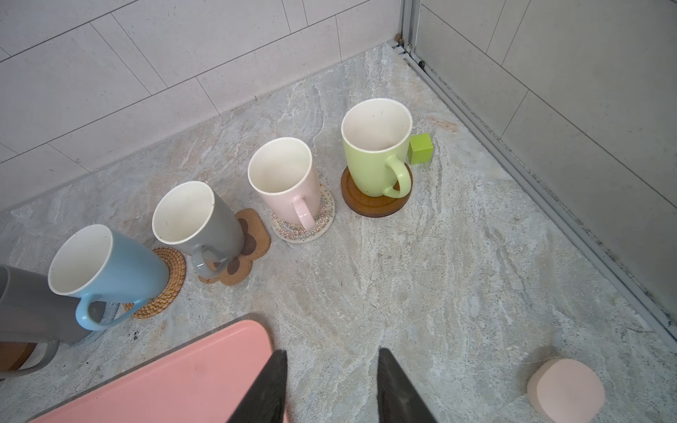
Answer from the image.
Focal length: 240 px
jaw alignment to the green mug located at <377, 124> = right: 6.3 centimeters / up: 5.8 centimeters
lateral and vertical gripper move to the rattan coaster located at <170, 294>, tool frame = left: 24.2 centimeters / down: 16.2 centimeters
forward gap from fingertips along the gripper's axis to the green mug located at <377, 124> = 27.9 centimeters
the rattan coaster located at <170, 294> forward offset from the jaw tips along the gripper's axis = 21.5 centimeters
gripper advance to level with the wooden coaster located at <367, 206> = 26.6 centimeters
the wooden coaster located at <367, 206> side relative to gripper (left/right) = right
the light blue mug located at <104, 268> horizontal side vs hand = left
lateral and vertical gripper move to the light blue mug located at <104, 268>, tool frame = left: 25.9 centimeters / down: 7.5 centimeters
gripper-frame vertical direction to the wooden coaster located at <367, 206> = down
